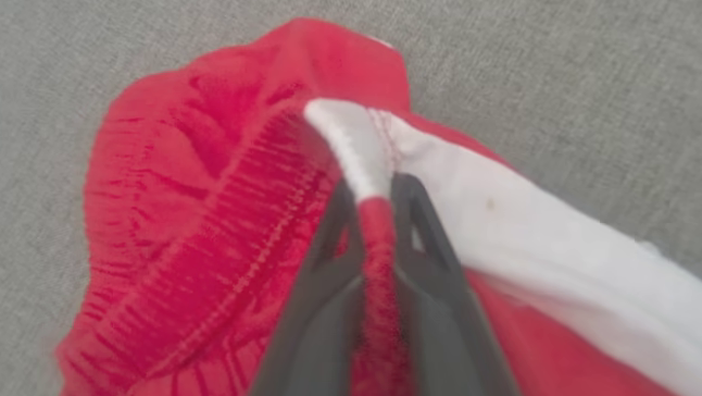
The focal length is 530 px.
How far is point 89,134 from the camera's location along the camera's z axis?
164mm

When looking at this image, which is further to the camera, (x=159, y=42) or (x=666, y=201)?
(x=159, y=42)

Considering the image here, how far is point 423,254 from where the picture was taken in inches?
3.33

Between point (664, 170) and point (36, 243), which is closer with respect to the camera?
point (664, 170)

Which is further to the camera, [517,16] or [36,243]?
[36,243]

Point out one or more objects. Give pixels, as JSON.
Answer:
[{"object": "garment", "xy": [185, 226]}]

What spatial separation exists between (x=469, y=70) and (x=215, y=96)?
6.1cm

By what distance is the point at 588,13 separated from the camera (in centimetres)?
12.4

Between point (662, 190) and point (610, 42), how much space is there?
37 mm

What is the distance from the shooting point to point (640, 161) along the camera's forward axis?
0.119 metres

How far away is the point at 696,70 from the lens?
4.58 inches

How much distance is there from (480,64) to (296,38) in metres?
0.047

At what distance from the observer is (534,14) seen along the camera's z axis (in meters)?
0.128

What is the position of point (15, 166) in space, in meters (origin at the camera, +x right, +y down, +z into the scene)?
(-0.104, -0.010, 0.172)

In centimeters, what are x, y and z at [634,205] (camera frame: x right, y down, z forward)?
(6.4, 0.2, 11.8)

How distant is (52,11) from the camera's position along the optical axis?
0.179 metres

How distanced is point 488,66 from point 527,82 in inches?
0.41

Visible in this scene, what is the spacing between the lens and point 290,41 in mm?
115
